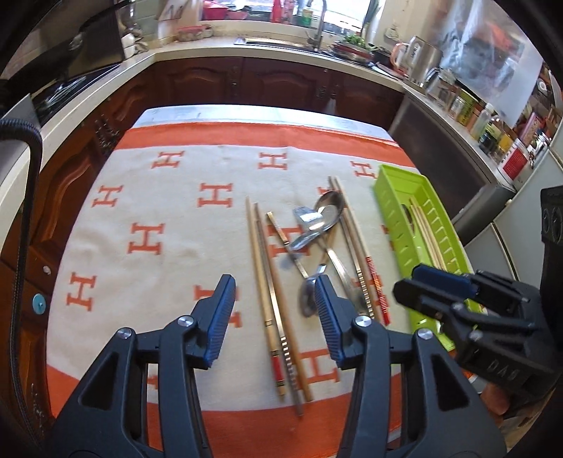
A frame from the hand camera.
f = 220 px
(1) Tell me the distance from the viewpoint to pixel (450, 214). A rough figure will do.
Solution: 60 cm
(2) What's the additional depth of pixel (234, 212) compared with pixel (275, 370)? A rough figure will do.
Solution: 10 cm
(3) I'd like the distance from the camera to pixel (130, 277). A rough figure will do.
Solution: 20 cm
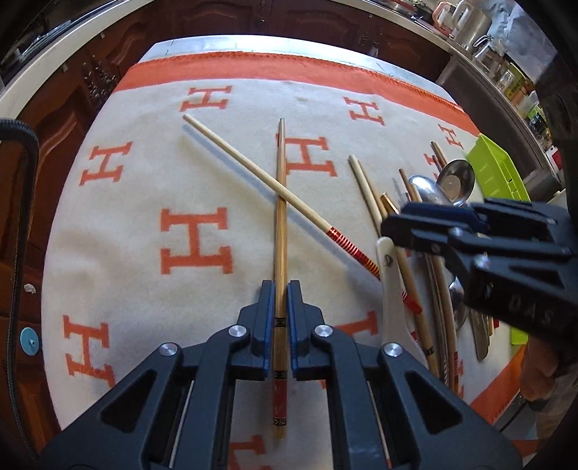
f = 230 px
(4) Tell me the distance from the viewpoint to pixel (139, 325). A rough figure will do.
Solution: 11 cm
(5) What's the additional depth of pixel (293, 68) compared with pixel (163, 132)? A rough figure will do.
Solution: 8 cm
(6) I'd like the distance from the camera to pixel (237, 330). A rough figure will do.
Solution: 8 cm
